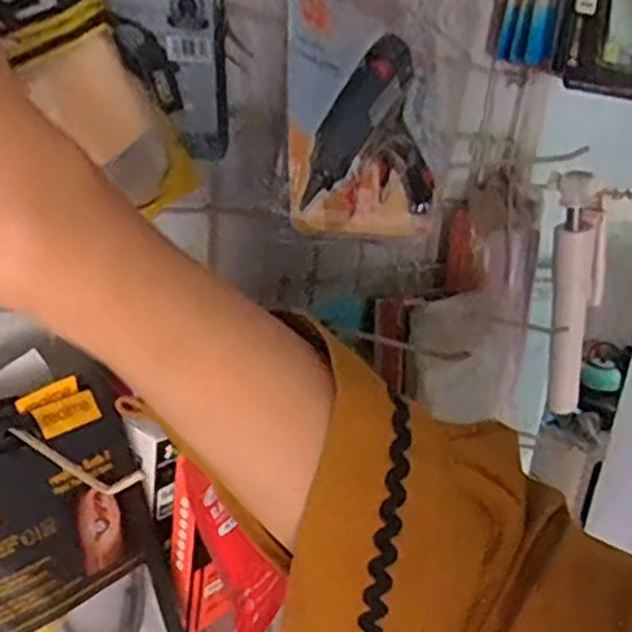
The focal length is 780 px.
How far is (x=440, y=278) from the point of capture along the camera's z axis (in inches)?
26.24

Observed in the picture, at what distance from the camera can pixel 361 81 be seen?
0.441 m

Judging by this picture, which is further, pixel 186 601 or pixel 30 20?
pixel 186 601

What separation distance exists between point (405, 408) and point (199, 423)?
0.081 m

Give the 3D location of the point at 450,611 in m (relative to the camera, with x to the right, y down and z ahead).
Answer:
(0.051, 0.113, 0.280)

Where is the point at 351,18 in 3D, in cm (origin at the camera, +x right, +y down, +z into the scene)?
(1.9, -15.0, 43.8)

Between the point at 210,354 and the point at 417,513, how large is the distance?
0.102 m

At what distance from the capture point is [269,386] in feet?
0.837

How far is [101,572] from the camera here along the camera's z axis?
340mm

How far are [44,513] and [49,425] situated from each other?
3.9 cm

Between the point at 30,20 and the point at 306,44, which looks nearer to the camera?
the point at 30,20

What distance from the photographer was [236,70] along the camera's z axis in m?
0.461

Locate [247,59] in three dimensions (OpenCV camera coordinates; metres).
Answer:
(-0.037, -0.136, 0.460)

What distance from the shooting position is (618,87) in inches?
24.93

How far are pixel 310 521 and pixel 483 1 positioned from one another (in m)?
0.491

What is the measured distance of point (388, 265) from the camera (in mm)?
602

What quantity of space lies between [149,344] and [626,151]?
4.607 feet

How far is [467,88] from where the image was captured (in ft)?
2.155

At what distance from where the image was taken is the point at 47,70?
32.1 centimetres
